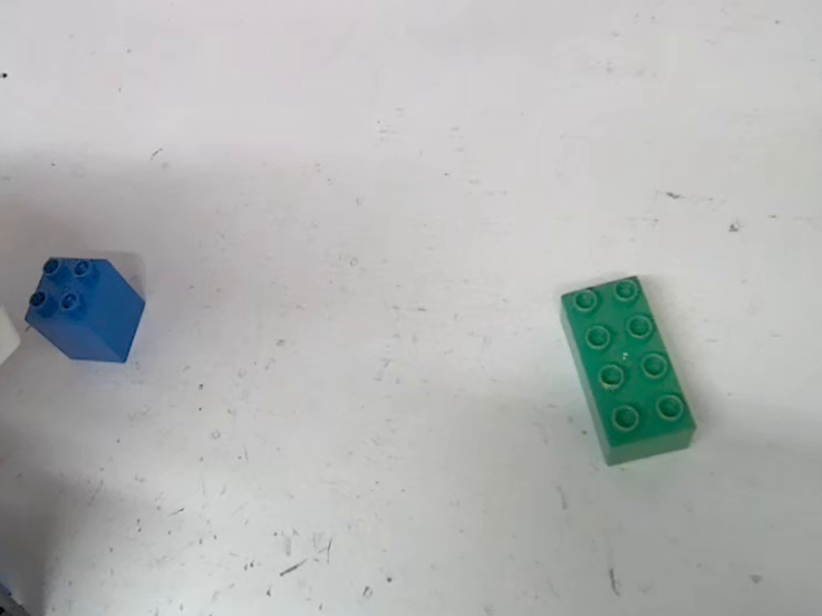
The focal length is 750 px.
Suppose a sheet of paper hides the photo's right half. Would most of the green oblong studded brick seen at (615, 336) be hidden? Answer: yes
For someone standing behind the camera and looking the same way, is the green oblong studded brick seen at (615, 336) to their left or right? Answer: right
